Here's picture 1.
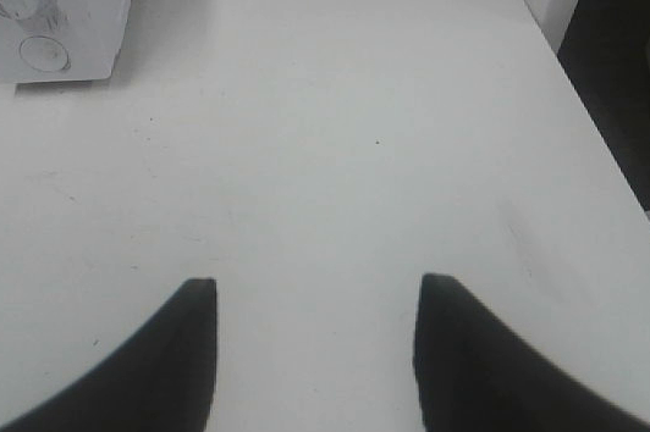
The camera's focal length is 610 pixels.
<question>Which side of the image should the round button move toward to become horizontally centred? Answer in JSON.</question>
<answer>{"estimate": "right"}</answer>
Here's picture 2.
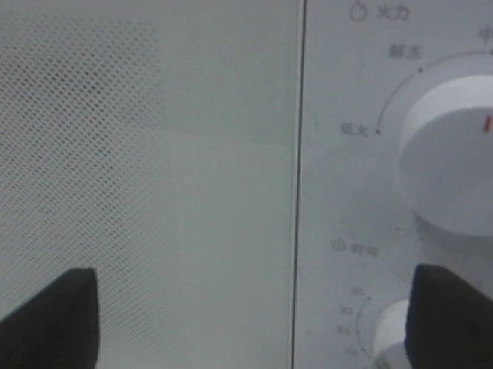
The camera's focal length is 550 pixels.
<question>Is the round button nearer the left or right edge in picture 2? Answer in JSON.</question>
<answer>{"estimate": "right"}</answer>
